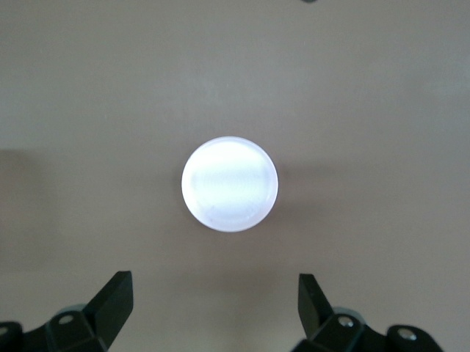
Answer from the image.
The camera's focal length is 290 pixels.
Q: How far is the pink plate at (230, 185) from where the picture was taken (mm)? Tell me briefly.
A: From the lens, the pink plate at (230, 185) is about 553 millimeters away.
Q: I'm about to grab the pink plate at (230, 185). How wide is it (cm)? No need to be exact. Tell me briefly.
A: Width-wise, the pink plate at (230, 185) comes in at 18 centimeters.
